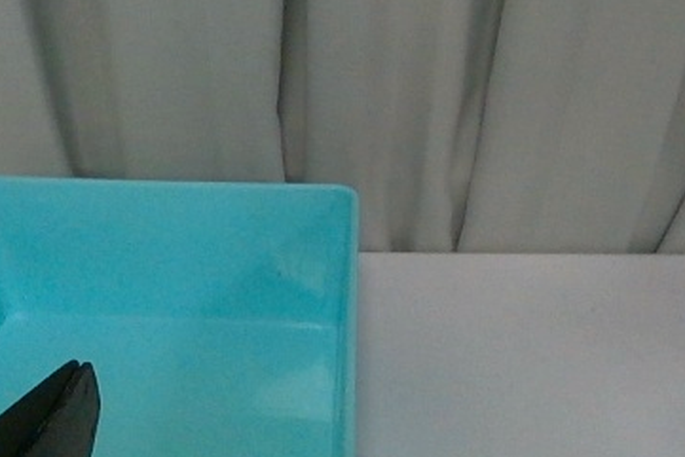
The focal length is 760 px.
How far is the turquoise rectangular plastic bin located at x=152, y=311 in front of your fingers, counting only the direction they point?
I'd say 0.317 metres.
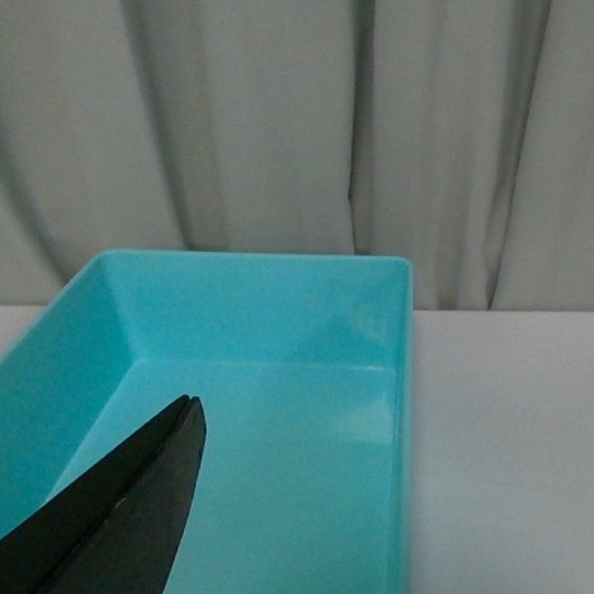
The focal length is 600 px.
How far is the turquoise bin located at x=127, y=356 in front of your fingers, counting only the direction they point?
I'd say 0.309 metres.
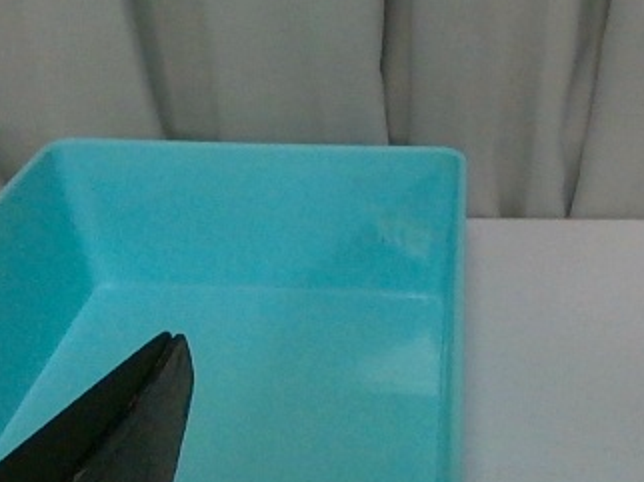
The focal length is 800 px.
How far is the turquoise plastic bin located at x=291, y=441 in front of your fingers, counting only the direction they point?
I'd say 0.202 metres.
